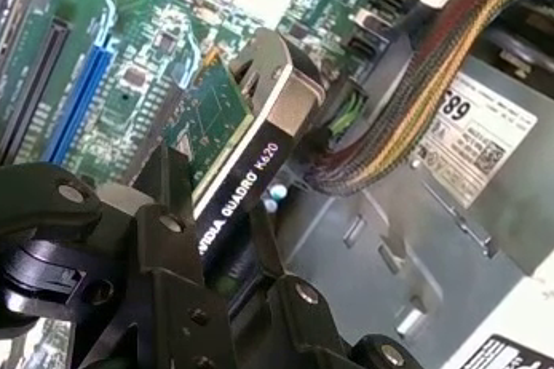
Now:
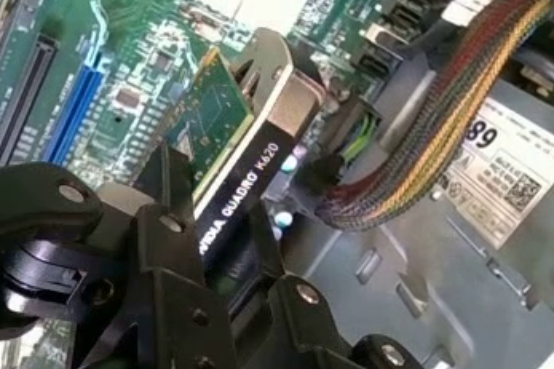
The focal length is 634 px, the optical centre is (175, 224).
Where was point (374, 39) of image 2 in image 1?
[362, 23]
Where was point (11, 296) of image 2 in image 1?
on the gripper
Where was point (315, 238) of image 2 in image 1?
[307, 211]
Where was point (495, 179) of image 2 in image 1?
[467, 147]
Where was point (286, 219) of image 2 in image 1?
[281, 192]
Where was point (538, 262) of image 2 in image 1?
[500, 217]
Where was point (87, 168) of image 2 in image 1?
[96, 142]
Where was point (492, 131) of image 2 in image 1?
[466, 105]
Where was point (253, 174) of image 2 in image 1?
moved
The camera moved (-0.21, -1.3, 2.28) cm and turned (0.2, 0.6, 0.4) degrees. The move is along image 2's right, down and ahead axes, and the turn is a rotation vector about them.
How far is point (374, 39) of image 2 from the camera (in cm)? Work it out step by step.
Match in image 1: (362, 23)
Lens distortion: small
Corrected for the turn = (362, 23) rotated by (-0.2, -0.6, -0.4) degrees = (353, 25)
Disparity in x = 353 - 374 = -21 px
Pixels from centre = 353 - 175 = 178 px
Depth = (focal length * move right - pixels from centre * move ahead) / disparity = (634 * (-0.21) - 178 * 2.28) / (-21) = (-133.14 - 405.84) / (-21) = -538.98 / (-21) = 25.7 cm
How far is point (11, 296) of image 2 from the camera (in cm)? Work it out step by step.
Match in image 1: it moves with the camera, so can't triangulate
Depth by eye ~ 10.5 cm
